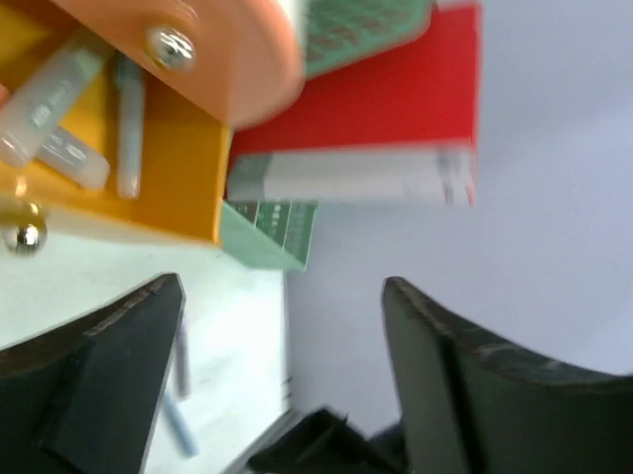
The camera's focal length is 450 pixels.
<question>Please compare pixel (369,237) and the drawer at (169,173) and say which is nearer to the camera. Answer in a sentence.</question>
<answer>Of the drawer at (169,173) and pixel (369,237), the one nearer the lens is the drawer at (169,173).</answer>
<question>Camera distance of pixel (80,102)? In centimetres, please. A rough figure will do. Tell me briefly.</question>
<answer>The depth of pixel (80,102) is 26 centimetres.</answer>
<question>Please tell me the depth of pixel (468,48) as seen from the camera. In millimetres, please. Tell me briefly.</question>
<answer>The camera is separated from pixel (468,48) by 429 millimetres.</answer>
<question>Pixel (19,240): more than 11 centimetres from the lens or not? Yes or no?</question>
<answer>yes</answer>
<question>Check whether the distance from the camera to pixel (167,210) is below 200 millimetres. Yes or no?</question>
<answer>no</answer>
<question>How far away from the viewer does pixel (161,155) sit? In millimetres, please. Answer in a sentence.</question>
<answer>The estimated depth of pixel (161,155) from the camera is 300 millimetres.</answer>
